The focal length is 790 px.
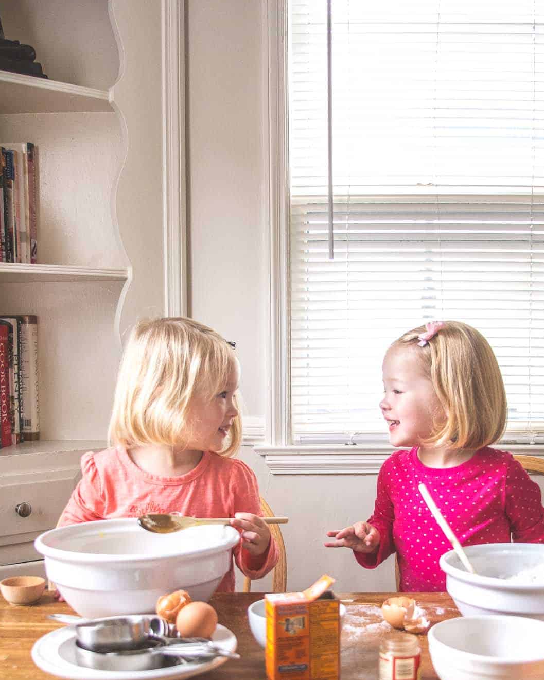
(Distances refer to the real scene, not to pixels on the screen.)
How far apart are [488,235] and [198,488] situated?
49.9 inches

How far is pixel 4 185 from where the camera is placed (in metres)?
2.21

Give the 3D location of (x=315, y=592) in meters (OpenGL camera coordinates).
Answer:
(0.05, -0.30, -0.91)

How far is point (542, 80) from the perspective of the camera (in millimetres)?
2320

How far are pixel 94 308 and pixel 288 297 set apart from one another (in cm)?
59

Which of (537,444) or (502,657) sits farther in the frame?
(537,444)

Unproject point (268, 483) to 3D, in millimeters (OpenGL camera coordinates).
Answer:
(-9, -418, -2287)

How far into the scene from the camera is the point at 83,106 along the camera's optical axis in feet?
7.63

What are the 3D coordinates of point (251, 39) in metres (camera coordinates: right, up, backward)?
(-0.06, 0.86, -2.31)

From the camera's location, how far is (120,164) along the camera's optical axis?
2365 millimetres

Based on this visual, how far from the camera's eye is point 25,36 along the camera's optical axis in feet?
7.91

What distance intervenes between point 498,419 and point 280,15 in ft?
4.41

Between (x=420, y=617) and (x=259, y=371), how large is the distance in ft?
4.26

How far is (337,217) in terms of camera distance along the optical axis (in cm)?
235

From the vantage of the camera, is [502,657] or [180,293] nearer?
[502,657]

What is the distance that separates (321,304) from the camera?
2340mm

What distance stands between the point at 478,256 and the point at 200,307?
835mm

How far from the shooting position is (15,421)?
2256 millimetres

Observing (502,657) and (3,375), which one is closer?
(502,657)

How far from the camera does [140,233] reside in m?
2.24

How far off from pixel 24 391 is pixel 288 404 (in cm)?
76
